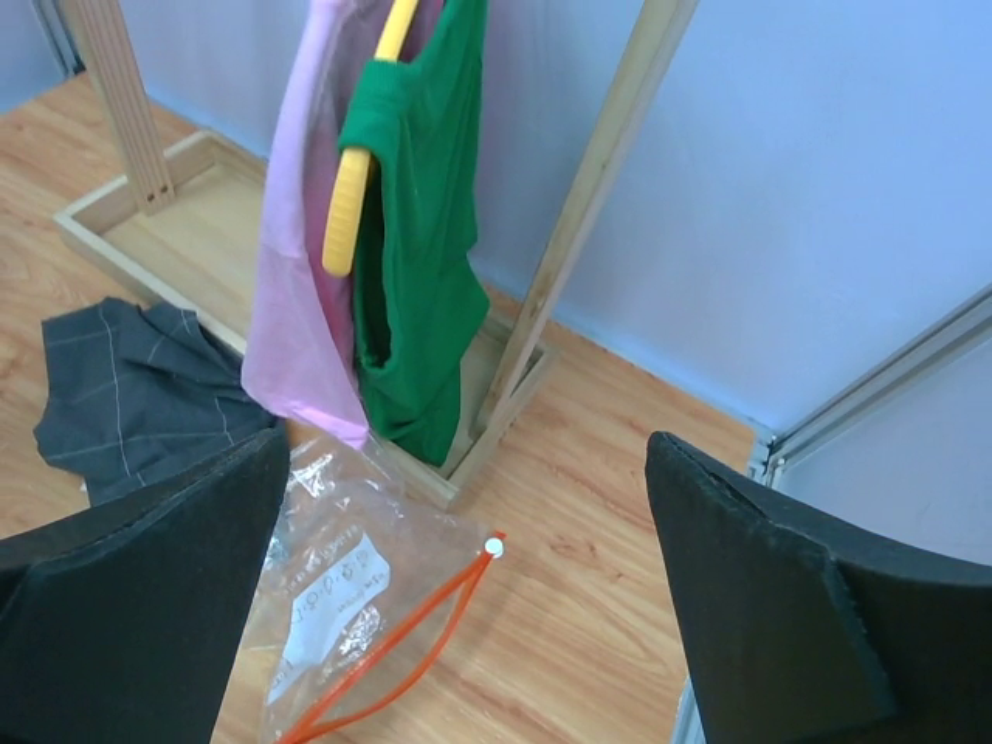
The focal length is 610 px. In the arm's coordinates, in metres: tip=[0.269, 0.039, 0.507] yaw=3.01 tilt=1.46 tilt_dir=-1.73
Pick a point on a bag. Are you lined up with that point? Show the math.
Bag: pixel (369, 572)
Where the gripper would land if lowered straight down: (373, 663)
Offset right in the picture ≈ -0.010 m
Offset up in the picture ≈ 0.067 m
Picture right, in the arm's axes = (cos(yaw), sin(yaw)) = (cos(3.01), sin(3.01)) = (-0.991, 0.131)
Picture up, in the arm's axes = (-sin(yaw), cos(yaw)) = (-0.131, -0.991)
Move = offset right × picture right + offset up × picture up = -0.010 × (-0.991, 0.131) + 0.067 × (-0.131, -0.991) = (0.001, -0.068) m
Target = tip + move = (0.269, 0.039) + (0.001, -0.068) = (0.270, -0.029) m
Length of the move = √(0.001² + (-0.068)²) = 0.068 m
Lined up (within 0.02 m)? 0.068 ≥ 0.02, so no
